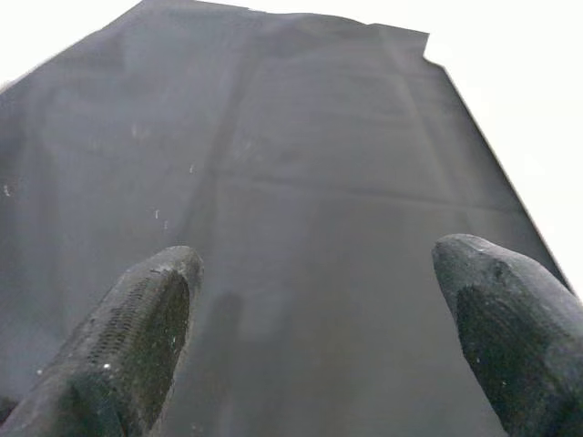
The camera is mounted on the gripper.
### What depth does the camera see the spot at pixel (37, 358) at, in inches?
~6.9 inches

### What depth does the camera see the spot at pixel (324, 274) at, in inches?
~8.8 inches

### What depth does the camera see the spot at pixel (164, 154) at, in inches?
~11.3 inches

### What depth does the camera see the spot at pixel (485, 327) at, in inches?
~3.0 inches

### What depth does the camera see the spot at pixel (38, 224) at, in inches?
~8.9 inches

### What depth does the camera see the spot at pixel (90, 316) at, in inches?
~2.8 inches

